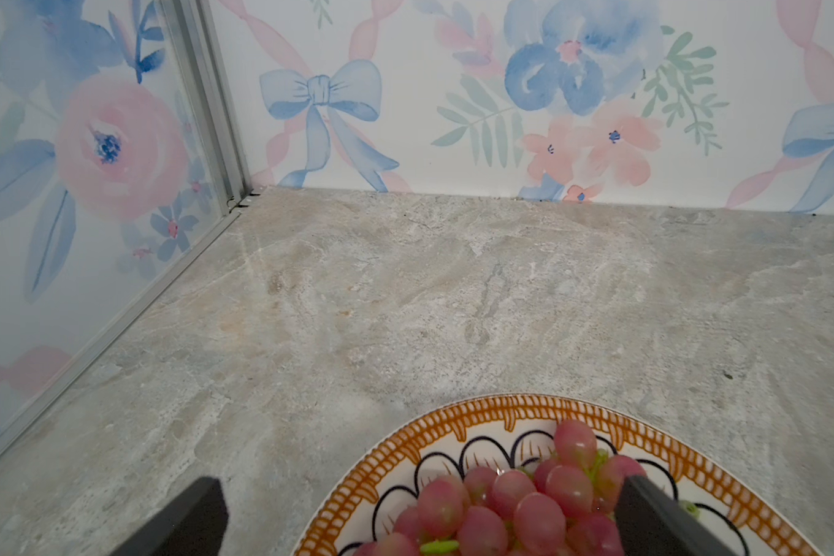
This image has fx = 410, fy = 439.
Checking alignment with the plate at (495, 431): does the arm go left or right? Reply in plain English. Right, as far as I can tell.
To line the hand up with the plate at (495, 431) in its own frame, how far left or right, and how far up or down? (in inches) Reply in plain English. The gripper should go 1.3 inches to the right and 2.5 inches down.
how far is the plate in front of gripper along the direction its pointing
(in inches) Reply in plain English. 2.8 inches from the fingertips.
